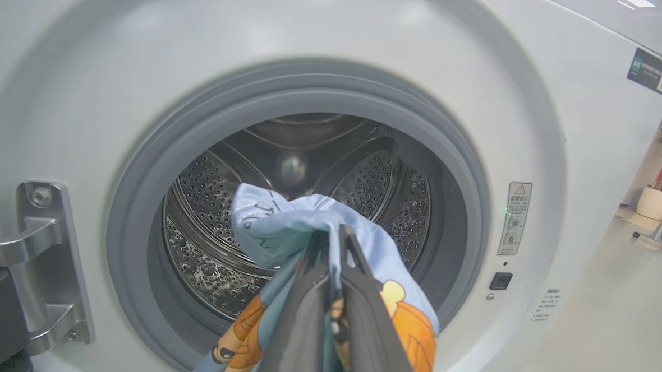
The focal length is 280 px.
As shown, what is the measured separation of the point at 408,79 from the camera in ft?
0.573

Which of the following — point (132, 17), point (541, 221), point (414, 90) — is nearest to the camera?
point (132, 17)

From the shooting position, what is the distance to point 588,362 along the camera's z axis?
69.0 centimetres

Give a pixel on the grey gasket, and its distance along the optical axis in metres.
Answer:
[132,222], 0.168 metres

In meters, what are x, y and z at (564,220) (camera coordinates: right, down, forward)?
(0.209, 0.031, 0.240)

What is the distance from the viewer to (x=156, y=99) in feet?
0.483

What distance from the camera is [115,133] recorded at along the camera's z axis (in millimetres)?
149

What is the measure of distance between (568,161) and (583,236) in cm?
8.5

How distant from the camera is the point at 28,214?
15.6 centimetres

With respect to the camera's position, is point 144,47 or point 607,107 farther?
point 607,107

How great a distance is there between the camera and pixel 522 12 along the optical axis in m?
0.178

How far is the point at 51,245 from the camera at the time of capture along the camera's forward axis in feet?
0.531

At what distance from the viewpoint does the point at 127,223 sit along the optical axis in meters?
0.167

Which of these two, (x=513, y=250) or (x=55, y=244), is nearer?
(x=55, y=244)

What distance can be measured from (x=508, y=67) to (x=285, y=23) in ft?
0.517

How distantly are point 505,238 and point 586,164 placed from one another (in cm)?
9.0

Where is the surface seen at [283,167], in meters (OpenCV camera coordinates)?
(-0.082, -0.033, 0.481)

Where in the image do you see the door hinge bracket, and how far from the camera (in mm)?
(48, 261), 170 mm

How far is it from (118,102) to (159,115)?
2.2cm
